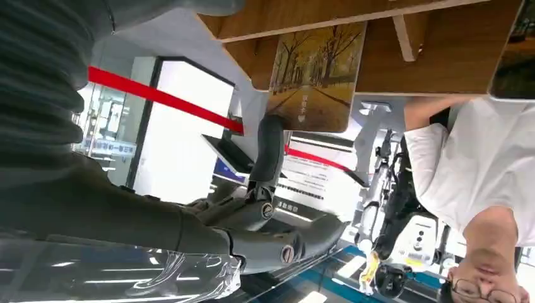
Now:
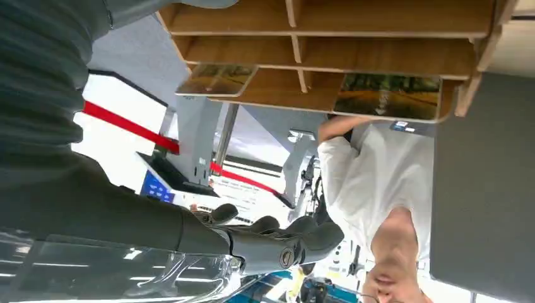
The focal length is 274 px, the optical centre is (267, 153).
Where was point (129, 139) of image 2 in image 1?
[201, 121]
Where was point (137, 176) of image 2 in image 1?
[210, 155]
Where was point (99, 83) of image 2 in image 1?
[172, 68]
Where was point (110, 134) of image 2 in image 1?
[185, 117]
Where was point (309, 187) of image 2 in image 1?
[385, 166]
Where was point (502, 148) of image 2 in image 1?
out of view
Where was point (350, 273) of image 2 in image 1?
[435, 261]
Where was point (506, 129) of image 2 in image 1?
out of view
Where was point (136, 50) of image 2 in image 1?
[201, 32]
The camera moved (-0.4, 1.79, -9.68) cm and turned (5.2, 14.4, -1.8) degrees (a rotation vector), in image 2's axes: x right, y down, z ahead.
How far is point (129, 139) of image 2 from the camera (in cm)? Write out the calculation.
Same point in image 1: (201, 121)
Lens distortion: small
Without the rotation = (201, 121) rotated by (-5.2, -14.4, 1.8) degrees = (123, 141)
Shift in x = 123 - 129 = -6 px, too small to triangulate
Estimated depth ≈ 356.7 cm
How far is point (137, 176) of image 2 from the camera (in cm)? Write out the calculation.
Same point in image 1: (210, 155)
Lens distortion: small
Without the rotation = (210, 155) rotated by (-5.2, -14.4, 1.8) degrees = (131, 178)
Shift in x = 131 - 137 = -6 px, too small to triangulate
Estimated depth ≈ 376.5 cm
